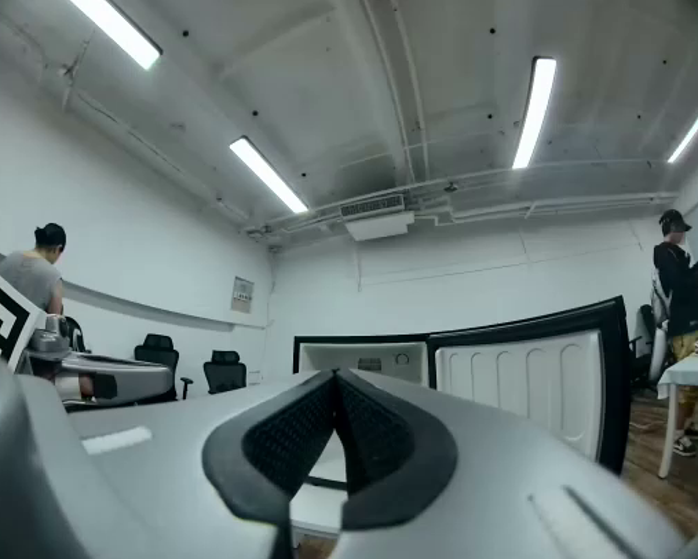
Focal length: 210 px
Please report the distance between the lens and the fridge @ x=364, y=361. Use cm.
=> The fridge @ x=364, y=361 has a depth from the camera of 76.2 centimeters.
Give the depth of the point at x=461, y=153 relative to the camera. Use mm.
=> The estimated depth of the point at x=461, y=153 from the camera is 2386 millimeters.
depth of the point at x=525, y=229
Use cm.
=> The depth of the point at x=525, y=229 is 254.8 centimeters.
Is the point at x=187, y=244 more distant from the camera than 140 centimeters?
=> yep
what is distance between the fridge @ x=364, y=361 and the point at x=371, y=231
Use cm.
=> In the real scene, the fridge @ x=364, y=361 and the point at x=371, y=231 are separated by 255.7 centimeters, point to point.
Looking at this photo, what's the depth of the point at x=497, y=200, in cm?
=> Looking through the camera, the point at x=497, y=200 is about 245.3 centimeters away.
